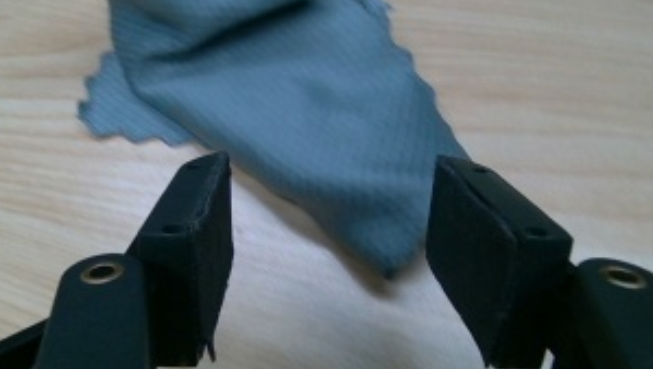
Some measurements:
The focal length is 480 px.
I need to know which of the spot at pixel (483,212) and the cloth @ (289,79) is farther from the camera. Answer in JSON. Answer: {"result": "cloth @ (289,79)"}
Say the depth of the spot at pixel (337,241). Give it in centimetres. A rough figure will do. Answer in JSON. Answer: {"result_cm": 14}
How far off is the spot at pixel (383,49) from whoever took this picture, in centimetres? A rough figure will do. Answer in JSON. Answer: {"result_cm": 16}
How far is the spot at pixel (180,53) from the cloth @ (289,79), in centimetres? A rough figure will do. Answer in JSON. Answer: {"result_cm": 4}
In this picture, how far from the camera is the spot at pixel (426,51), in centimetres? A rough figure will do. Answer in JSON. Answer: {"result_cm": 19}
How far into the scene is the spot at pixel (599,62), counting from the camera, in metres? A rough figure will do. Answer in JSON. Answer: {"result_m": 0.18}
